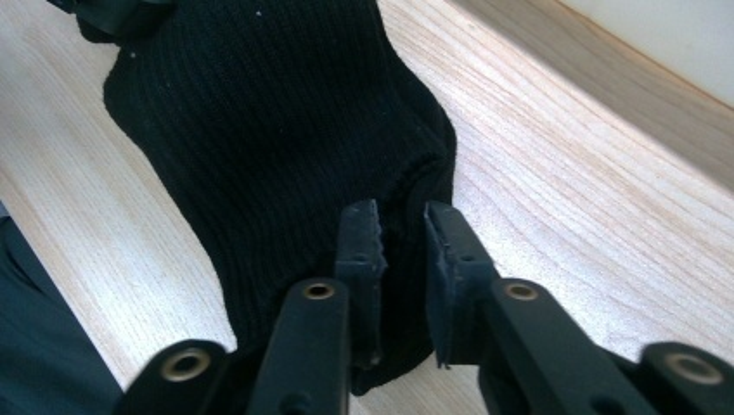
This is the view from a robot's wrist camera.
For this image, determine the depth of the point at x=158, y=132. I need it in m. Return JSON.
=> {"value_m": 0.092}
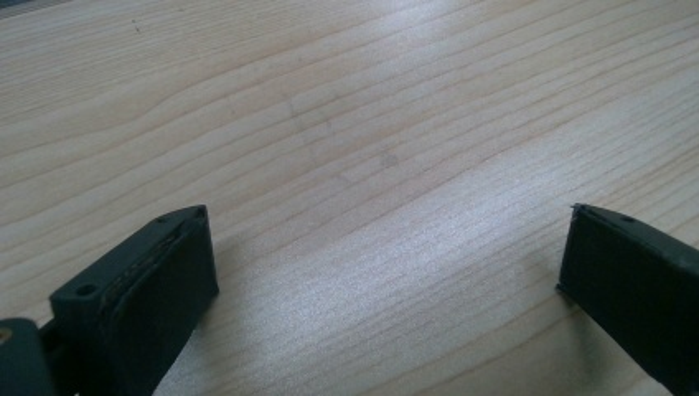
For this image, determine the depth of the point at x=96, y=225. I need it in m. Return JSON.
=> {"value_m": 0.106}
